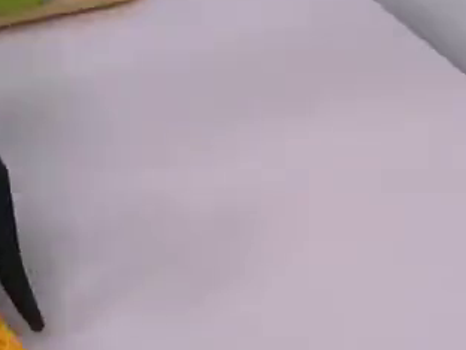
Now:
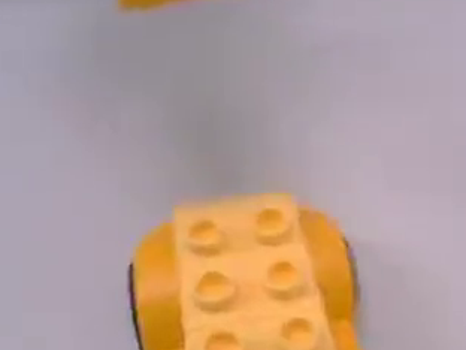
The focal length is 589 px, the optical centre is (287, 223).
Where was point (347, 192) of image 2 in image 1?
out of view
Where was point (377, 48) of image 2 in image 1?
[132, 239]
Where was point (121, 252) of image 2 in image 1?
out of view
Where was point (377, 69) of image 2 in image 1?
[133, 261]
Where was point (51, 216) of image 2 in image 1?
out of view
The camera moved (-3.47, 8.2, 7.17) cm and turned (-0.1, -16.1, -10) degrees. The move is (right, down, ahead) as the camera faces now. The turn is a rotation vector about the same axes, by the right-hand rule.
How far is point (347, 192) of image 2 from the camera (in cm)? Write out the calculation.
Match in image 1: out of view, so can't triangulate
Depth ≈ 21.4 cm
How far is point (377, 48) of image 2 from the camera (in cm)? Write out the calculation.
Match in image 1: (132, 239)
Lens distortion: small
Corrected for the turn = (132, 239) rotated by (0.1, 16.1, 10) degrees = (300, 225)
Parallax in y = 225 - 48 = 177 px
Pixels from centre = 225 - 223 = 2 px
Depth = (focal length · move down - pixels from centre · move ahead) / parallax = (589 · 8.2 - 2 · 7.17) / 177 = (4829.8 - 14.34) / 177 = 4815.46 / 177 = 27.2 cm
